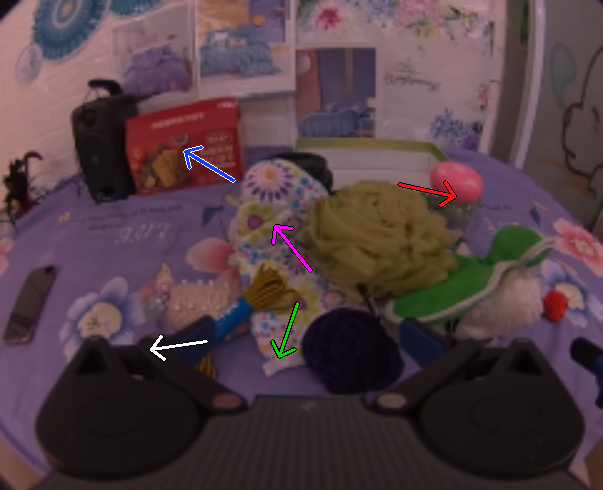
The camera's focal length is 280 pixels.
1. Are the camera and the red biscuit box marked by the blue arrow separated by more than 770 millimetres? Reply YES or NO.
NO
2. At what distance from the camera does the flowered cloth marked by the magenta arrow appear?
about 233 millimetres
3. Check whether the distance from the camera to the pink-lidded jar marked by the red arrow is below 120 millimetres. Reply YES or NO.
NO
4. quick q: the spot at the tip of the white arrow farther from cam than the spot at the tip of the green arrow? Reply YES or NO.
NO
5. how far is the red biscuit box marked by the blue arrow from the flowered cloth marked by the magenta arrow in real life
about 340 millimetres
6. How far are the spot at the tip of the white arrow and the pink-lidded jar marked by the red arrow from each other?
about 298 millimetres
